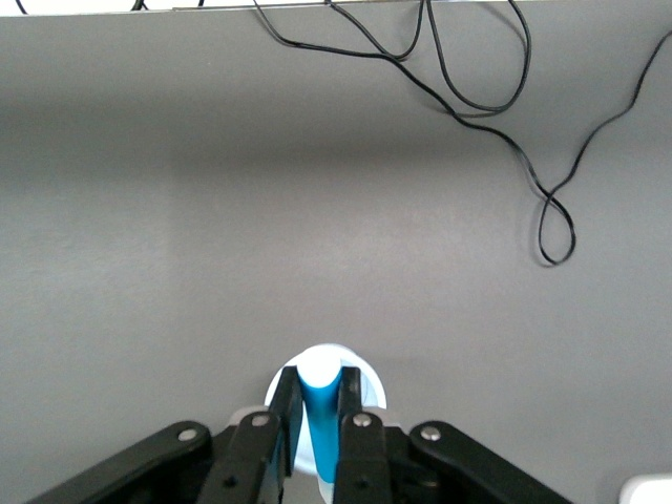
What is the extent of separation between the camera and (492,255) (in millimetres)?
427

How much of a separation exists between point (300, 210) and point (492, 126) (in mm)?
234

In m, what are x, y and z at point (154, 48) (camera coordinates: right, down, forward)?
(-0.204, -0.227, 0.446)

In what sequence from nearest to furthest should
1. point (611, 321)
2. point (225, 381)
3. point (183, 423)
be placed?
1. point (183, 423)
2. point (225, 381)
3. point (611, 321)

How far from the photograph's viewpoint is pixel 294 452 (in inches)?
5.70

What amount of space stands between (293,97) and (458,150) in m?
0.190

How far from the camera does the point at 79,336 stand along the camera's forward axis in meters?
0.395

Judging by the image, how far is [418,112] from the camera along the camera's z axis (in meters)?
0.449

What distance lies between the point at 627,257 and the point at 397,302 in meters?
0.256

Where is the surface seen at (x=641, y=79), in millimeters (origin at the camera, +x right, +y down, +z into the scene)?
(349, -201, 465)

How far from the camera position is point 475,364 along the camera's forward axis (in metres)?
0.409

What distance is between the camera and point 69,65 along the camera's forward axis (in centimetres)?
43.9

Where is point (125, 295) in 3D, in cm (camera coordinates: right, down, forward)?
(-21.3, 4.2, 40.3)

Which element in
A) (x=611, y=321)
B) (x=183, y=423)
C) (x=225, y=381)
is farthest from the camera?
(x=611, y=321)

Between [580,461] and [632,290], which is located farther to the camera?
[632,290]

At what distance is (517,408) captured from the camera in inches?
15.90

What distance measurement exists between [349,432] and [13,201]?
46.2cm

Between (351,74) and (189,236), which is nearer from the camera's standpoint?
(189,236)

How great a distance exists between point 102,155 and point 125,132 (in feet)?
0.112

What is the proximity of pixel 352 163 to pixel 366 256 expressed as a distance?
0.336 ft

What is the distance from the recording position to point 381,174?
17.15 inches

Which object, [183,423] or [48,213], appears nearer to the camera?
[183,423]

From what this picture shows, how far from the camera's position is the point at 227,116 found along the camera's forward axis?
0.438 m
